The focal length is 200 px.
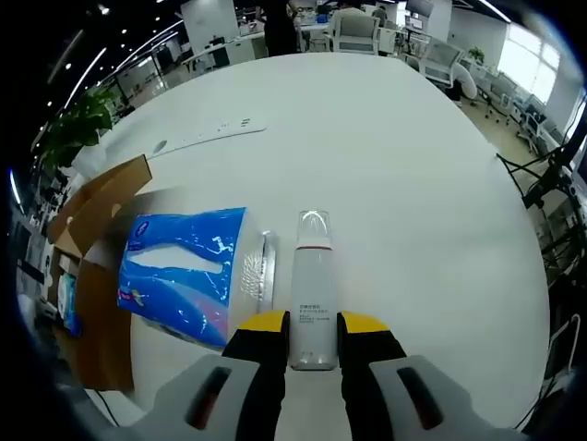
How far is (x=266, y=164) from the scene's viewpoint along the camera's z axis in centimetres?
23.8

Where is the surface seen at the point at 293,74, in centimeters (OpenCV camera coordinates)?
(-0.9, -39.0, 41.4)

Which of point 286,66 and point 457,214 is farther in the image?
point 286,66

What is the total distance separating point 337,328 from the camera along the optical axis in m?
0.093

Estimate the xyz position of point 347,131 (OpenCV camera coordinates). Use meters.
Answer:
(0.076, -0.128, 0.252)

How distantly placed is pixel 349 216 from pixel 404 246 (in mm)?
62

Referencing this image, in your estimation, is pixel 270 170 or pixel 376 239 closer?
pixel 376 239

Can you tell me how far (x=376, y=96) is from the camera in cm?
30.8

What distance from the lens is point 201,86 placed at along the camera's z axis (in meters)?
0.515

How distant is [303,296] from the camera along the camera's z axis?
9.6cm

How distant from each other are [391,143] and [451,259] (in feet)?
0.564

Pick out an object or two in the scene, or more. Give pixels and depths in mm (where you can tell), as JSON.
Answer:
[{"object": "white power strip", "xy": [214, 133], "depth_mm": 301}, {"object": "white table", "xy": [403, 165], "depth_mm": 209}, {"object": "box", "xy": [89, 276]}, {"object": "blue soft pack", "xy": [182, 272], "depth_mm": 110}, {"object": "potted plant", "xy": [76, 128]}, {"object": "clear cap", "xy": [314, 227]}]

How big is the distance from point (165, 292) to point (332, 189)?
182mm

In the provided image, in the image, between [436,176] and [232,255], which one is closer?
[232,255]

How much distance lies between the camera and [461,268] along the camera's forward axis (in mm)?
137

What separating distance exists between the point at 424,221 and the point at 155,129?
0.622 m

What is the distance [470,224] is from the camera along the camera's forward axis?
0.516ft
